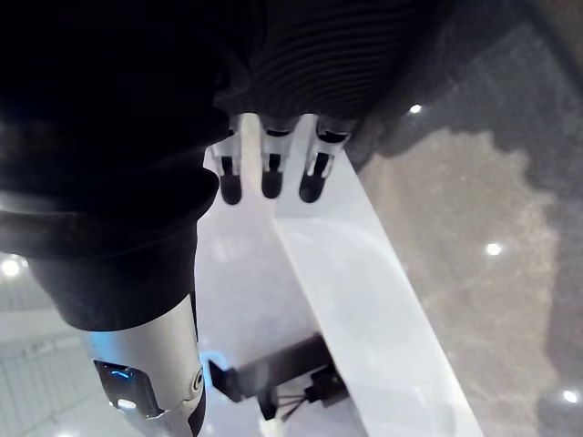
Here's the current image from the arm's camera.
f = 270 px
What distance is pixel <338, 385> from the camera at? 439mm.
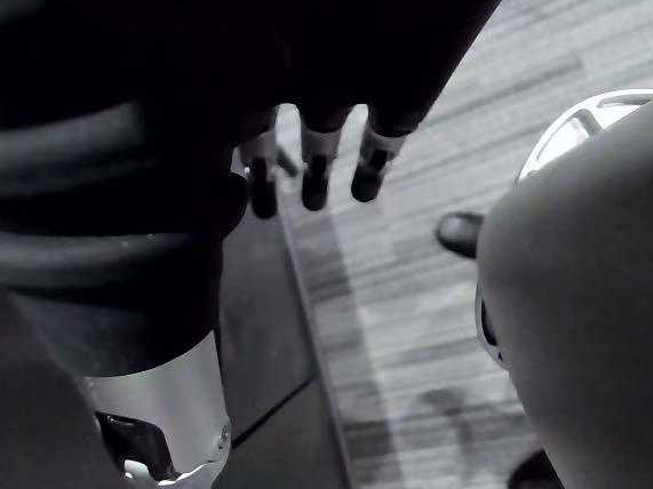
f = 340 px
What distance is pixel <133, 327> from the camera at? 61mm.
